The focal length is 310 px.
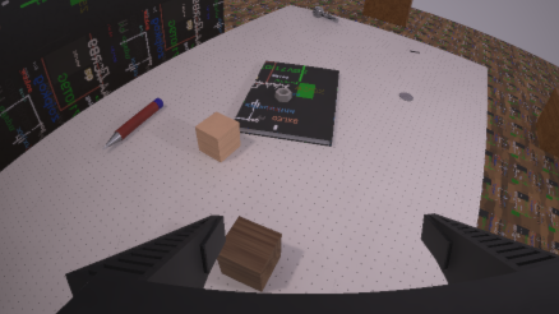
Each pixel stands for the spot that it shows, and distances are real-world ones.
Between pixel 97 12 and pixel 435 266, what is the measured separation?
0.773 meters

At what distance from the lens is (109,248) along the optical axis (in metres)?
0.260

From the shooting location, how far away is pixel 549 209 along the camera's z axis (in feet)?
4.385

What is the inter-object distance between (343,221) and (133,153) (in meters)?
0.254

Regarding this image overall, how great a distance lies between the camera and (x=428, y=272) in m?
0.250

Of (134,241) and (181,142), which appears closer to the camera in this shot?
(134,241)

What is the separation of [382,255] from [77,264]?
286 mm

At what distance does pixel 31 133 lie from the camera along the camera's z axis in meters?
0.549

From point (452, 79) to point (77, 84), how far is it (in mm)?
810

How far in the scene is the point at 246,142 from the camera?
0.373 metres

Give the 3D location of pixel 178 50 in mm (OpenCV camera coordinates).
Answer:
(-302, -307, 851)

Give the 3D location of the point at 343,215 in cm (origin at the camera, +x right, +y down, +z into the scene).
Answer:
(6.3, 5.7, 30.0)

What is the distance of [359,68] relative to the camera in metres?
0.524

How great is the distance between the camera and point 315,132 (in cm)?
37.5

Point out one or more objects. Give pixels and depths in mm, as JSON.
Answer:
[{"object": "marker", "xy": [134, 121], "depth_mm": 375}, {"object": "book", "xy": [294, 114], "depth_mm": 400}, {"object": "cube", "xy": [218, 135], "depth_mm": 326}, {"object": "bolt", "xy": [320, 14], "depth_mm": 695}, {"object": "block", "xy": [250, 253], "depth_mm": 226}]

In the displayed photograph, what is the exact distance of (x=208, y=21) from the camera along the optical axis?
0.900 metres
